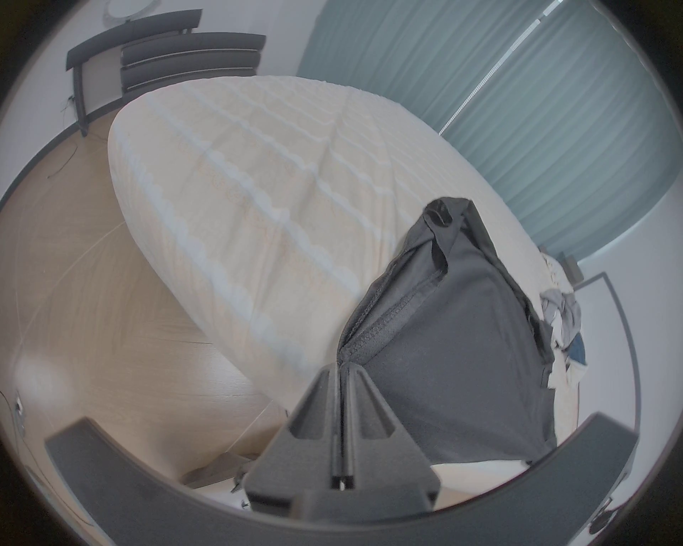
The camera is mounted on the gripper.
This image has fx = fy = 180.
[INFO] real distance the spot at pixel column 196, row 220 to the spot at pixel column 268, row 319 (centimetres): 10.4
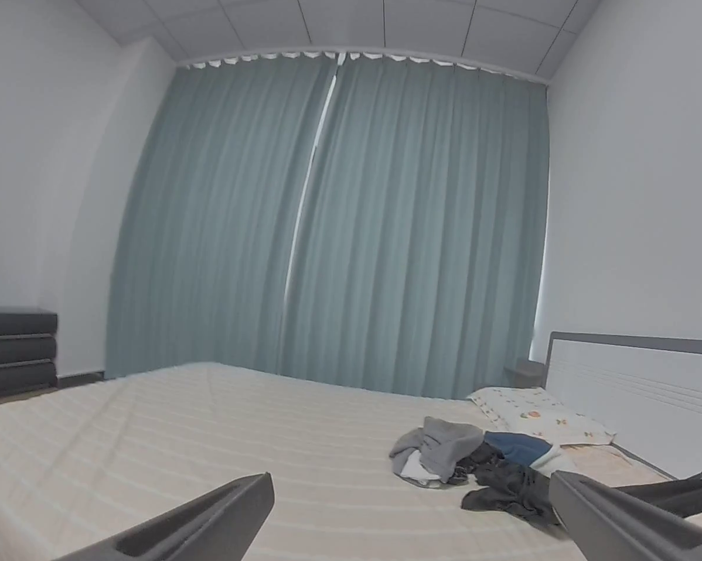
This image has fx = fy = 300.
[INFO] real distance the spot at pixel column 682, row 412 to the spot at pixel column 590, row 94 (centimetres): 180.5
